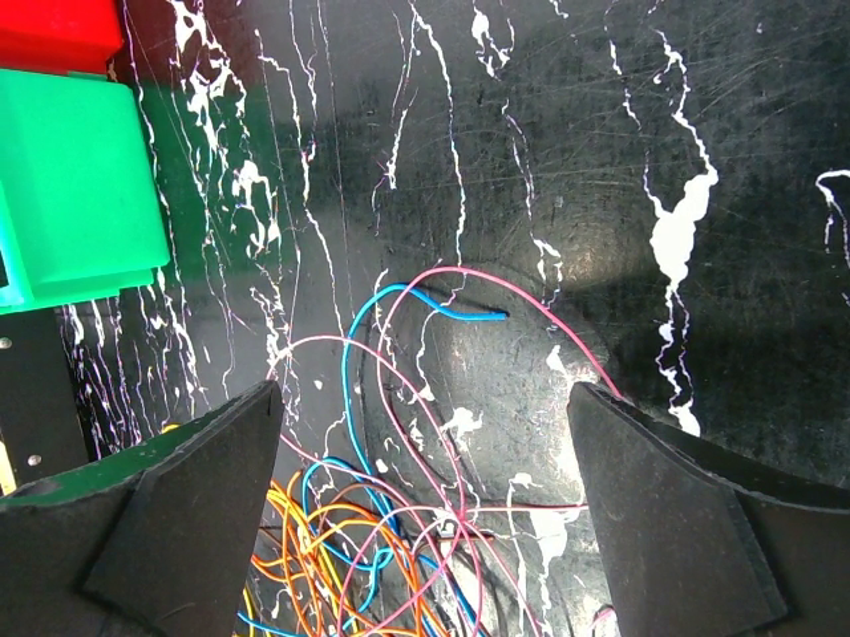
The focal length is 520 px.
Cutting the print down the middle and keeping only the left piece, would you still have most of the green bin @ (81, 219)?
yes
Which half of the frame is the worse place to drop a tool that must not touch the red plastic bin @ (48, 36), right or left?
left
If the goal is to get the green bin @ (81, 219) farther from the photo's vertical midline, should I tap its right or left side?
right
